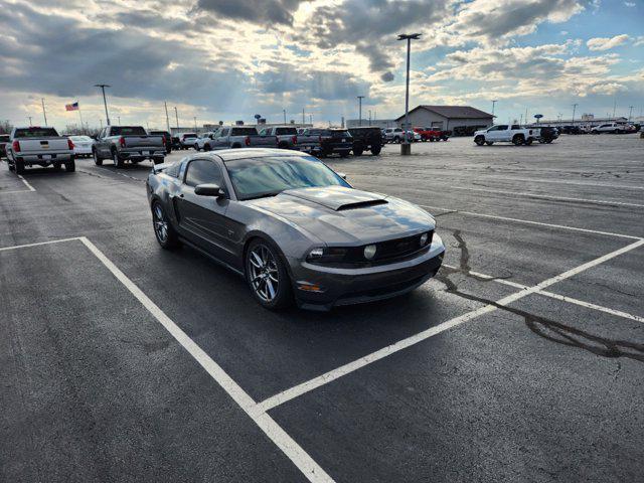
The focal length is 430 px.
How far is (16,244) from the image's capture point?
23.9 feet

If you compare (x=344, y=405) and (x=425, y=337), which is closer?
(x=344, y=405)

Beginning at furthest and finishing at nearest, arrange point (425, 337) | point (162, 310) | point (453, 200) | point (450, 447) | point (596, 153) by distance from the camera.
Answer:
point (596, 153)
point (453, 200)
point (162, 310)
point (425, 337)
point (450, 447)

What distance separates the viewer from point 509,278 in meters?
5.13

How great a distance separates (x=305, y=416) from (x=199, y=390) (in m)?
0.82

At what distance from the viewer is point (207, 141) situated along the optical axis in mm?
31922

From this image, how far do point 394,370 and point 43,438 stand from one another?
7.79ft

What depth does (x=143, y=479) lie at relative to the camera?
7.56ft

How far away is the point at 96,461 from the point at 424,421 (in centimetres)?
196

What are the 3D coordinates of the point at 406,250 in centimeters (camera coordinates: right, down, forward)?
(81, 8, 411)

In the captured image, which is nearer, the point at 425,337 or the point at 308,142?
the point at 425,337

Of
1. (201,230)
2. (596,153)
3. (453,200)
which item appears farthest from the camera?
(596,153)

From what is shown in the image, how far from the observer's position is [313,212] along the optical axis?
4.25 metres

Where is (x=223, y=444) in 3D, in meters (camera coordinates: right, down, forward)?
(-0.58, 1.20, 2.54)

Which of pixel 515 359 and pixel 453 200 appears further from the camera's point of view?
pixel 453 200

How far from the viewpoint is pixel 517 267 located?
551 centimetres

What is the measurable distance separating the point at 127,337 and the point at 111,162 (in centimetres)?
2722

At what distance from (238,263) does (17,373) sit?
213 centimetres

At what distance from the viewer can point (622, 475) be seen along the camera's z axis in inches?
88.9

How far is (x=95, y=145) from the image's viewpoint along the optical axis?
24.3m

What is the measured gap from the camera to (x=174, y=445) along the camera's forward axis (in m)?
2.55

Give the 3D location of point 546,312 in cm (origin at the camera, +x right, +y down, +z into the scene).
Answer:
(221, 70, 420)

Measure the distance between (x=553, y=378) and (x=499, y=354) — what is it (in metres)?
0.44
